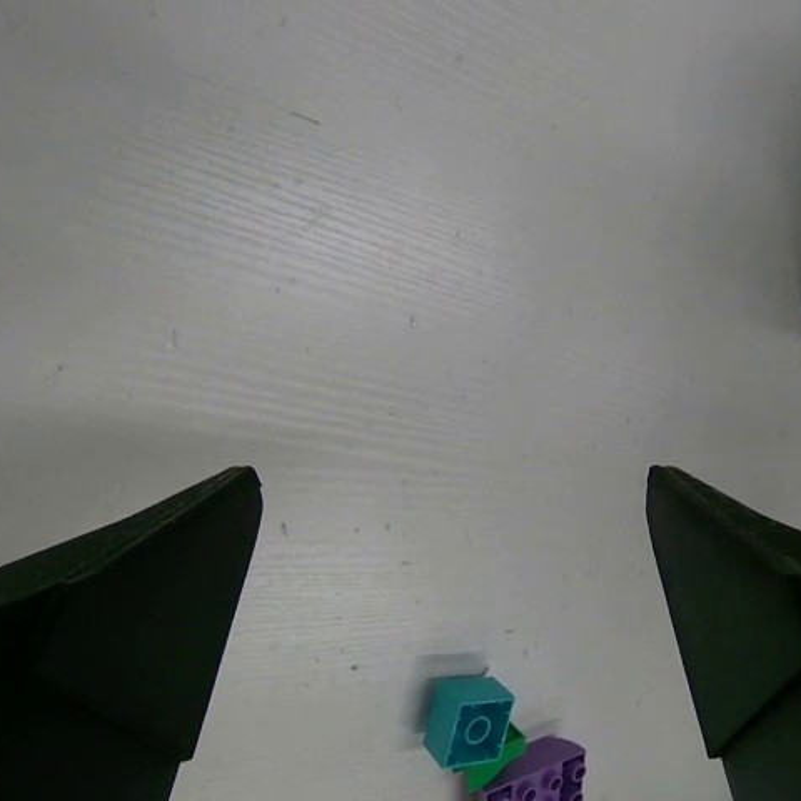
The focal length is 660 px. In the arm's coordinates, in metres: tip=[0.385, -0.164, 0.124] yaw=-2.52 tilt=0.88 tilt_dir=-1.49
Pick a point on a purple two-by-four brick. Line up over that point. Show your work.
Purple two-by-four brick: at (548, 775)
Spot straight below the gripper: (297, 412)
Gap right in the image ≈ 0.114 m
Gap up in the image ≈ -0.193 m
Image right, in the arm's axes = (cos(yaw), sin(yaw)) = (cos(-2.52), sin(-2.52)) = (-0.813, -0.582)
Image up, in the arm's axes = (-sin(yaw), cos(yaw)) = (0.582, -0.813)
Move = gap right × image right + gap up × image up = 0.114 × (-0.813, -0.582) + (-0.193) × (0.582, -0.813) = (-0.205, 0.091) m
Target = tip + move = (0.385, -0.164) + (-0.205, 0.091) = (0.180, -0.073) m
Distance to move = √((-0.205)² + 0.091²) = 0.224 m
Lined up before moving (within 0.02 m)? 0.224 ≥ 0.02, so no
